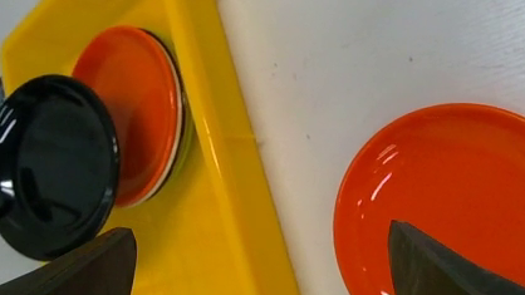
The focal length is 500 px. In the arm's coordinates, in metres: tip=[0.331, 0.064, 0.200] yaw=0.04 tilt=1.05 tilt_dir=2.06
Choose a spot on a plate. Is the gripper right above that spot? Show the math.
Plate: at (486, 181)
Spot straight below the gripper: (450, 209)
Error right in the image: about 0.021 m
Error up in the image: about 0.016 m
Image right, in the arm's axes = (cos(yaw), sin(yaw)) = (cos(0.04), sin(0.04)) = (0.999, 0.040)
Image up, in the arm's axes = (-sin(yaw), cos(yaw)) = (-0.040, 0.999)
Move = error right * image right + error up * image up = 0.021 * (0.999, 0.040) + 0.016 * (-0.040, 0.999) = (0.020, 0.017) m
Target = tip + move = (0.331, 0.064) + (0.020, 0.017) = (0.351, 0.081) m
Distance to move = sqrt(0.020^2 + 0.017^2) = 0.026 m
Lined up (within 0.02 m)? 0.026 >= 0.02, so no
